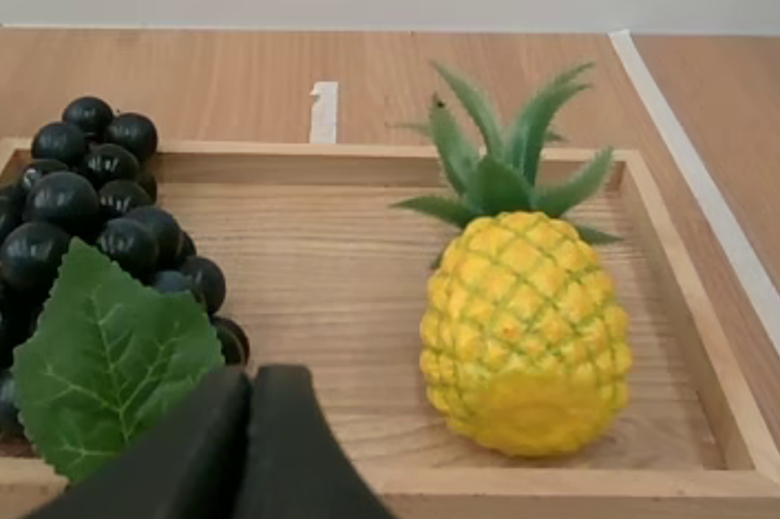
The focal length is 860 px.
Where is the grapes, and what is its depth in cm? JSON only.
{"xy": [74, 217], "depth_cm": 25.0}
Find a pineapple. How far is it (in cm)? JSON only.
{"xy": [524, 334], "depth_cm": 21.6}
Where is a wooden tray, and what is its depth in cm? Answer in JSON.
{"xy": [471, 509], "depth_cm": 22.4}
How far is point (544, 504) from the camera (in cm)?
22.3
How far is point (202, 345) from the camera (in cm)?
23.1
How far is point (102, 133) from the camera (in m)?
0.33
